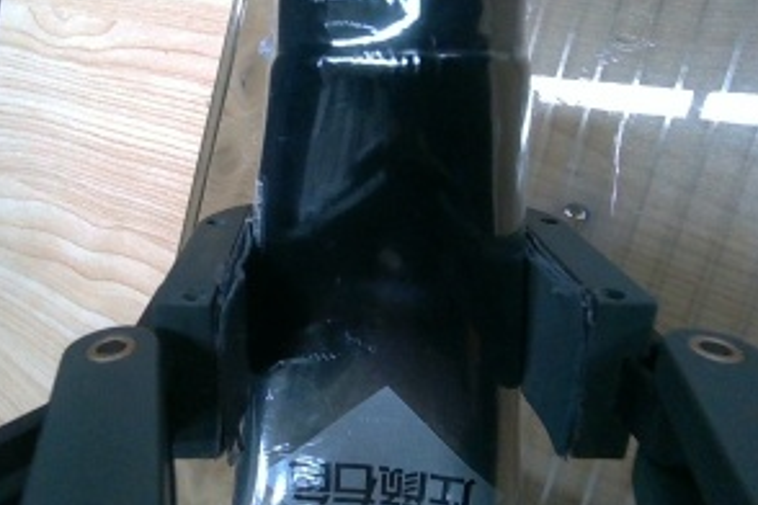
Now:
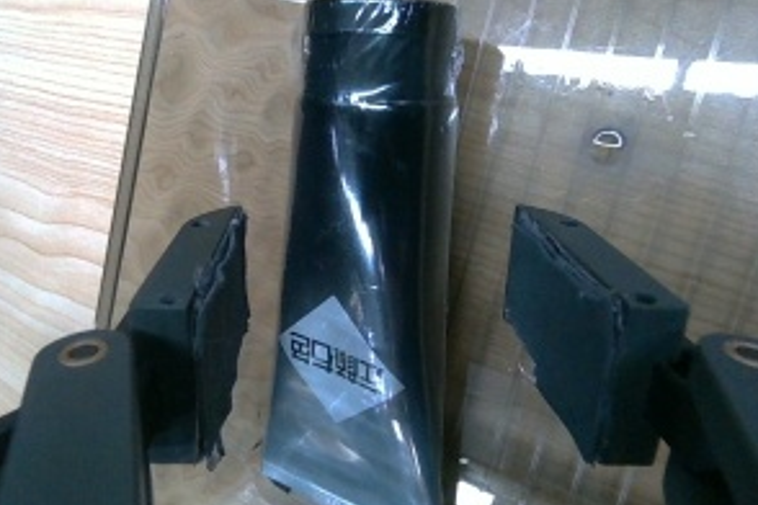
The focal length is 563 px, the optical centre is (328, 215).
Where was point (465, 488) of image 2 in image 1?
hidden
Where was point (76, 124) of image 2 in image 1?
[123, 166]
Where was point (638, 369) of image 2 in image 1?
on the gripper
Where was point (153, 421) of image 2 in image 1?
on the gripper
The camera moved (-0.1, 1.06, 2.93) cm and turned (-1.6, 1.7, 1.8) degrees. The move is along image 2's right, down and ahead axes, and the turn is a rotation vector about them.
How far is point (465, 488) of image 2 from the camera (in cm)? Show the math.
In image 1: hidden, so can't triangulate
Estimated depth ≈ 15.6 cm
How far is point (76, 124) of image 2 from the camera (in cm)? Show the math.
In image 1: (123, 166)
Lens distortion: small
Without the rotation = (123, 166) rotated by (1.6, -1.7, -1.8) degrees = (102, 156)
Parallax in y = 156 - 124 = 32 px
Pixels from centre = 156 - 215 = -59 px
Depth = (focal length · move down - pixels from centre · move ahead) / parallax = (563 · 1.06 - (-59) · 2.93) / 32 = (596.78 - (-172.87)) / 32 = 769.65 / 32 = 24.1 cm
